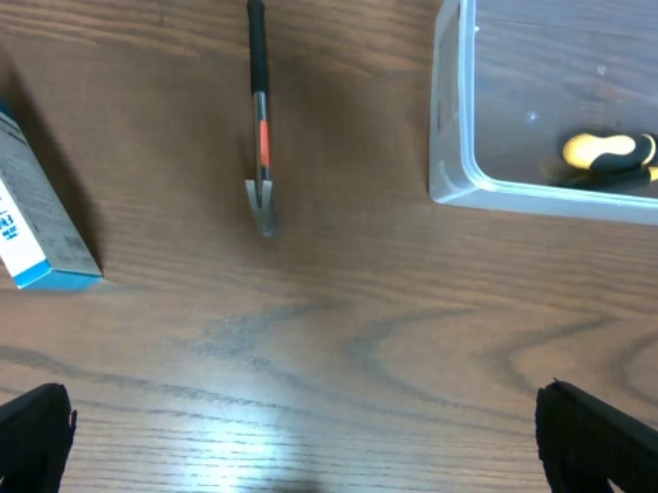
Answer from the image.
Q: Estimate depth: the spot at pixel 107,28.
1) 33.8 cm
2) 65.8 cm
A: 1) 33.8 cm
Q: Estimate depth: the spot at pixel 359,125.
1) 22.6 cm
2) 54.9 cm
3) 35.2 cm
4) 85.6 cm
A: 3) 35.2 cm
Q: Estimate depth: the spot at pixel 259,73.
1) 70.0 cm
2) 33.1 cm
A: 2) 33.1 cm
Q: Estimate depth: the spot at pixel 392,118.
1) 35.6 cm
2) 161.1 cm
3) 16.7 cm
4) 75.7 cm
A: 1) 35.6 cm
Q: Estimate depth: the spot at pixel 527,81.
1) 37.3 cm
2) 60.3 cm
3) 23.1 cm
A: 1) 37.3 cm
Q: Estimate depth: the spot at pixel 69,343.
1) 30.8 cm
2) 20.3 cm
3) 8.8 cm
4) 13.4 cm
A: 1) 30.8 cm
